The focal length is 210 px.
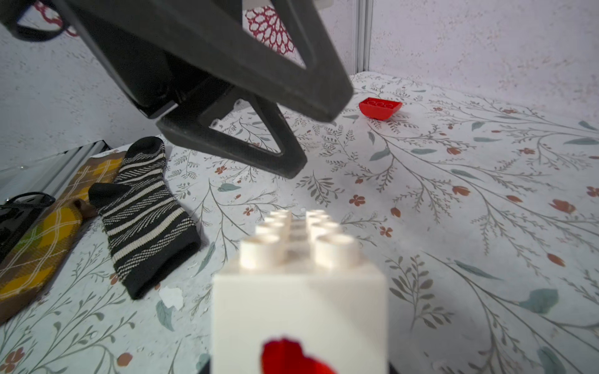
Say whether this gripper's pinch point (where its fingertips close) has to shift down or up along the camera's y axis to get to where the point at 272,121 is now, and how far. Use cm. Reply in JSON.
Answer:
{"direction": "up", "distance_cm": 8.2}

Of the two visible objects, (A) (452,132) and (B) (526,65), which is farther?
(B) (526,65)

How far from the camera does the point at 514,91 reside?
1.195ft

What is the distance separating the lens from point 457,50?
42.2 centimetres

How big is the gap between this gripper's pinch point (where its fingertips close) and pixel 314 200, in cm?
15.1

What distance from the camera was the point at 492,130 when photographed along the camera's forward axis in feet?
0.952

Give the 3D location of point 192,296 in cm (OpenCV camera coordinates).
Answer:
(-8.9, 9.0, 17.8)

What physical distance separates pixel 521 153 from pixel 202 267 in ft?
1.223

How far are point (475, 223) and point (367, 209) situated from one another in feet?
0.305

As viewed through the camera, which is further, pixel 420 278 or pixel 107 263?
pixel 107 263

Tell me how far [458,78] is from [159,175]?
598 millimetres

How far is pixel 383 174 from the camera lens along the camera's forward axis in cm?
25.7

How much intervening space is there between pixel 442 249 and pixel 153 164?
0.419 meters

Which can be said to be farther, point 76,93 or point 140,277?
point 76,93

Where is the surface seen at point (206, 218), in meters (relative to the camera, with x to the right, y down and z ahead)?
(-0.108, 0.038, 0.248)

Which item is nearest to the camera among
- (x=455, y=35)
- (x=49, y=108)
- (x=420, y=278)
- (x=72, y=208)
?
(x=420, y=278)

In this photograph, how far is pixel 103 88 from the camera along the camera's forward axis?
0.463 m

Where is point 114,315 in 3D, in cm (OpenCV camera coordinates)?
(-15.4, 10.4, 17.5)

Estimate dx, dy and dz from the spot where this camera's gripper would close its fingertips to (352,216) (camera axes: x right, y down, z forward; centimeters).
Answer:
(5.6, -1.8, 12.0)

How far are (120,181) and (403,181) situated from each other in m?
0.411

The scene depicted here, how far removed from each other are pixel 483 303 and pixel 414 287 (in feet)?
0.138

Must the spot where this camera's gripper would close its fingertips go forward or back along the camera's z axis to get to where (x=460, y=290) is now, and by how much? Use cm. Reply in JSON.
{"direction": "forward", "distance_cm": 5.5}

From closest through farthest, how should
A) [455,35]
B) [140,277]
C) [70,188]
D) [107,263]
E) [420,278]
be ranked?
1. [420,278]
2. [140,277]
3. [107,263]
4. [70,188]
5. [455,35]

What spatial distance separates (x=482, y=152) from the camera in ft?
0.849

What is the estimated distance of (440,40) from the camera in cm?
44.5

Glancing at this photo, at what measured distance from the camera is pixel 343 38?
0.610 meters

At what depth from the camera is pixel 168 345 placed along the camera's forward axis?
0.153 metres
